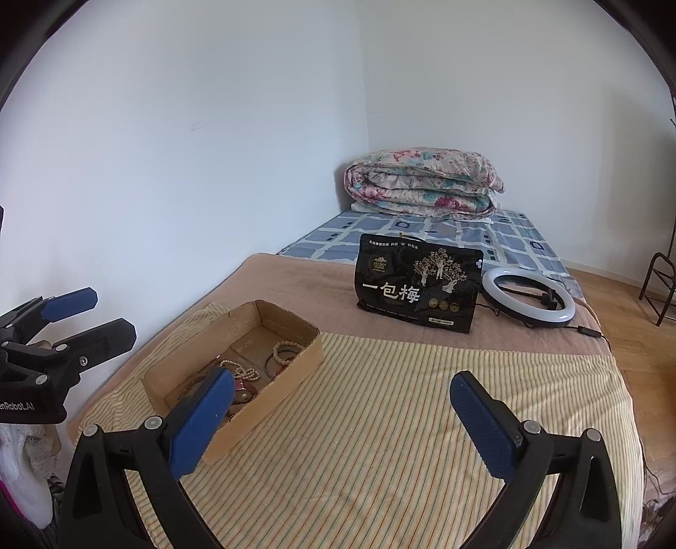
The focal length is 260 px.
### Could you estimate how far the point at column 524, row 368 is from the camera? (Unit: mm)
336 mm

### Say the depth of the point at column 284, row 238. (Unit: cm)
91.0 cm

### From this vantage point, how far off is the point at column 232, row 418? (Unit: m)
0.256 m

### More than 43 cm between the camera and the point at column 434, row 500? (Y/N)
N

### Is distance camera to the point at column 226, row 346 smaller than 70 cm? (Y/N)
Y

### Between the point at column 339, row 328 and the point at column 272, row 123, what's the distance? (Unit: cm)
70.8 cm

